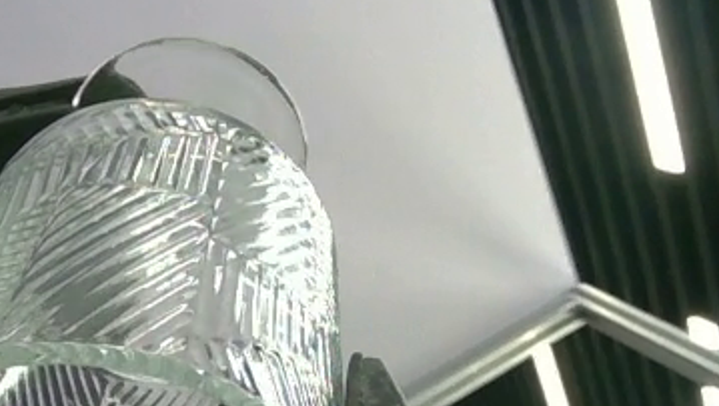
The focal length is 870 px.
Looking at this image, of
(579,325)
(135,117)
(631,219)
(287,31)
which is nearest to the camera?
(135,117)

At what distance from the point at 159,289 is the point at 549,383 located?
4.29 metres

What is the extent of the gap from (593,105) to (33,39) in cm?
242.3

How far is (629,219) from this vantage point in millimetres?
3011

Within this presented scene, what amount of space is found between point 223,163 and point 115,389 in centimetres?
5.0

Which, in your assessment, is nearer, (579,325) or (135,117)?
(135,117)

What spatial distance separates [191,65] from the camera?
0.646ft

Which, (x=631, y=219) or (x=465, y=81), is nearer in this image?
(x=465, y=81)

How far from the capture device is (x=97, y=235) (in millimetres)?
120

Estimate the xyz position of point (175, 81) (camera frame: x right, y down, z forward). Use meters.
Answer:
(-0.041, -0.027, 0.193)

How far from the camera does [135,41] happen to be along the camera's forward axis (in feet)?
2.57

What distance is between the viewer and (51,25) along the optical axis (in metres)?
0.75

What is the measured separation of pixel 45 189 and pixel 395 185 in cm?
79.4

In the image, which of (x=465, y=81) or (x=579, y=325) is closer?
(x=465, y=81)

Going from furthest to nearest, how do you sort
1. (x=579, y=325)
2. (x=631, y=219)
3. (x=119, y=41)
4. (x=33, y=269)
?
(x=631, y=219), (x=579, y=325), (x=119, y=41), (x=33, y=269)

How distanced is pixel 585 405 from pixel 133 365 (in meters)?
4.12

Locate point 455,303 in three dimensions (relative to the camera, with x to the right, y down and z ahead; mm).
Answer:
(108, 115, 982)

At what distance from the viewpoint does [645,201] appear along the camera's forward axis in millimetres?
2907

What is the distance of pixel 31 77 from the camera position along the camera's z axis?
75.2cm

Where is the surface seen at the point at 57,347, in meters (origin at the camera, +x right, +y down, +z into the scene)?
(-0.036, 0.017, 0.102)

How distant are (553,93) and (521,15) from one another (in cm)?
29.1

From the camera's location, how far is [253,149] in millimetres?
148

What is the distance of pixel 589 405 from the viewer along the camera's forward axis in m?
3.96
